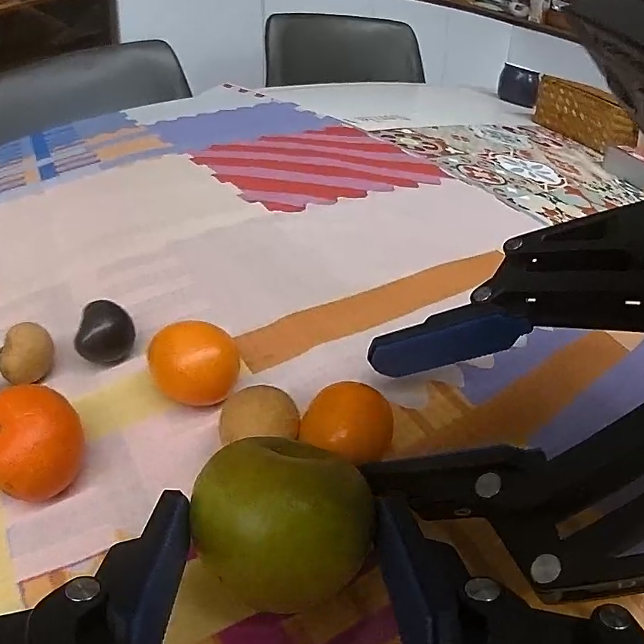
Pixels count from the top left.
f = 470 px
**Question:** Is the green apple seen at (279, 512) more than 19 millimetres wide, edge to edge?
(a) Yes (b) No
**Answer:** a

**Question:** Range to the orange seen at (26, 434)?
(a) 190 millimetres (b) 133 millimetres (c) 391 millimetres (d) 273 millimetres
**Answer:** b

**Question:** Which one is less deep in the scene, the wicker basket seen at (588, 115) or the green apple seen at (279, 512)?
(a) the wicker basket (b) the green apple
**Answer:** b

**Question:** Taking depth into account, what's the distance between the orange seen at (26, 434) and the wicker basket seen at (588, 115)?
(a) 381 millimetres (b) 829 millimetres
**Answer:** b

